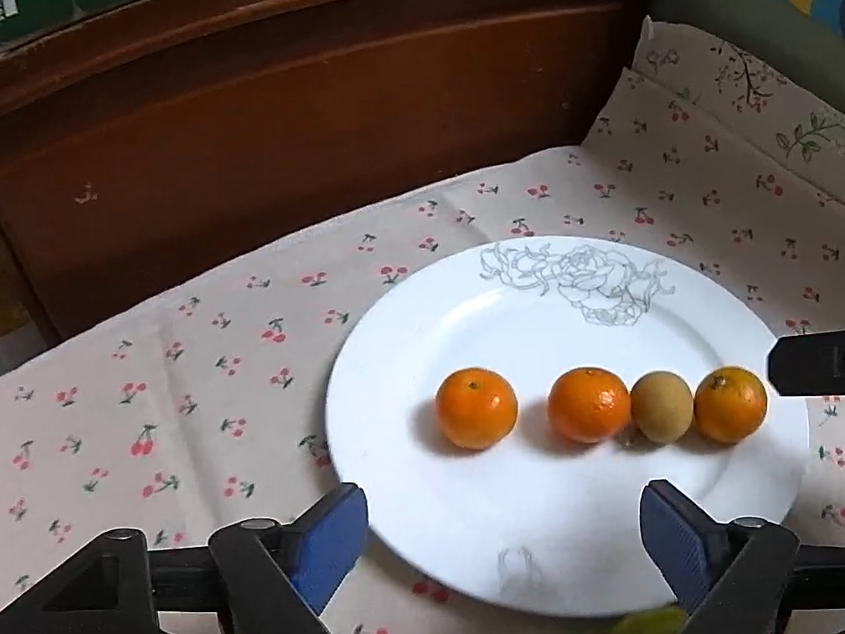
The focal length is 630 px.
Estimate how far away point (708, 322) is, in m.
0.29
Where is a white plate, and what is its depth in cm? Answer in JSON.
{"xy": [420, 502], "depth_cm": 22.3}
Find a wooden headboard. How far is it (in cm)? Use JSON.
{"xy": [303, 116], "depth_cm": 33.3}
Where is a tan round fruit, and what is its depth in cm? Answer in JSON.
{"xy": [661, 405], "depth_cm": 23.8}
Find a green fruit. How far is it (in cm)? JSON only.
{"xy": [642, 631], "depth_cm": 17.4}
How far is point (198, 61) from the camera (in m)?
0.28
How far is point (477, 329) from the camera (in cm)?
29.7
